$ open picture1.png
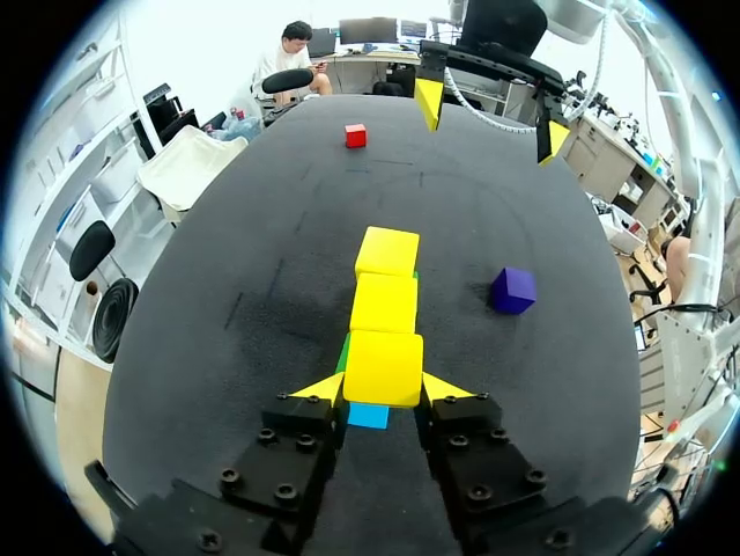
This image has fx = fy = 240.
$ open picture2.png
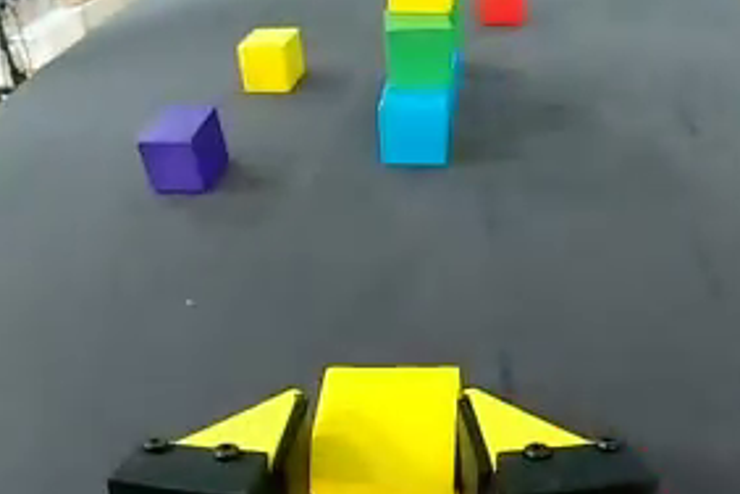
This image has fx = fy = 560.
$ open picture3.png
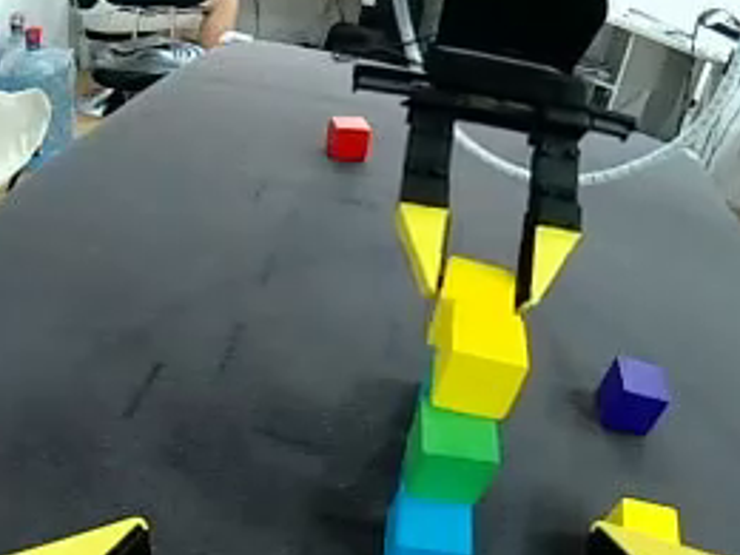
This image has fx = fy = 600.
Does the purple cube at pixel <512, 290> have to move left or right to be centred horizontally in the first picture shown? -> Left.
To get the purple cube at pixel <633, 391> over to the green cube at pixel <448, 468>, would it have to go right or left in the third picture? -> Left.
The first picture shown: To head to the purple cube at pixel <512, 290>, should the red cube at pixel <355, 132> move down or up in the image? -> Down.
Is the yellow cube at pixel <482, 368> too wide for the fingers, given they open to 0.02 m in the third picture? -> Yes.
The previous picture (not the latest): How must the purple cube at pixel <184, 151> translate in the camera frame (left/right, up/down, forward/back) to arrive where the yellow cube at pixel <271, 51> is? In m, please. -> Right 0.019 m, then up 0.065 m, then forward 0.080 m.
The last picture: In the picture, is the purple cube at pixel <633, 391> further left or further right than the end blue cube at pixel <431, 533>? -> Right.
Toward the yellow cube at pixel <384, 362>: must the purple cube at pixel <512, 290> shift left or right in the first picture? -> Left.
